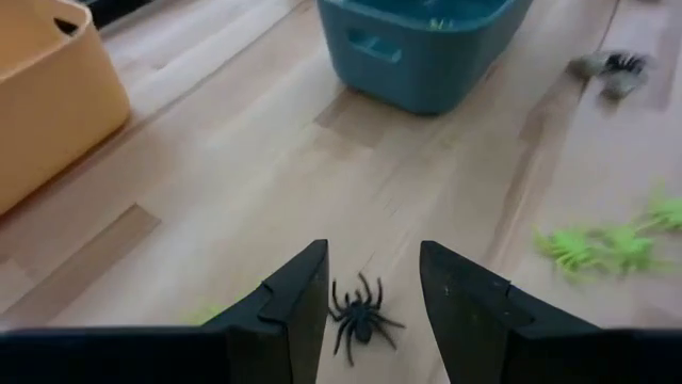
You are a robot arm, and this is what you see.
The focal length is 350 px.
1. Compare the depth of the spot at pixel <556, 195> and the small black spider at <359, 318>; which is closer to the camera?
the small black spider at <359, 318>
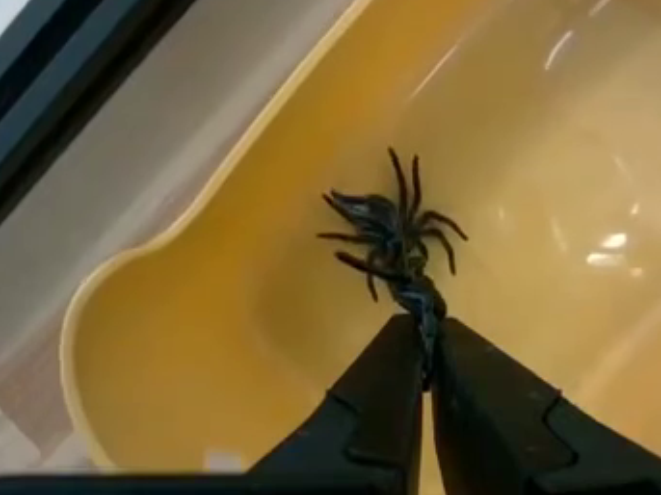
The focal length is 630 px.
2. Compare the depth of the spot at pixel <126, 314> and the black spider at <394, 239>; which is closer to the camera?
the spot at pixel <126, 314>
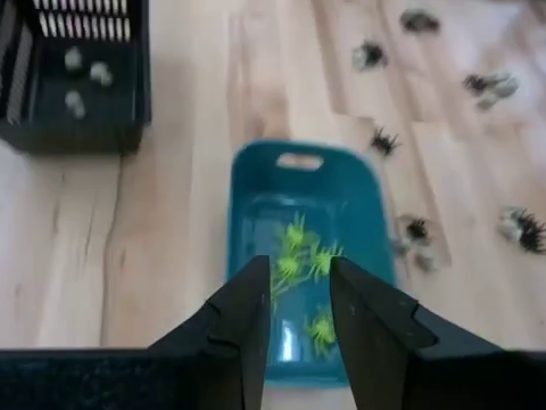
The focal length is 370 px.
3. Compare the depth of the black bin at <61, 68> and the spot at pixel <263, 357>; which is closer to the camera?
the spot at pixel <263, 357>
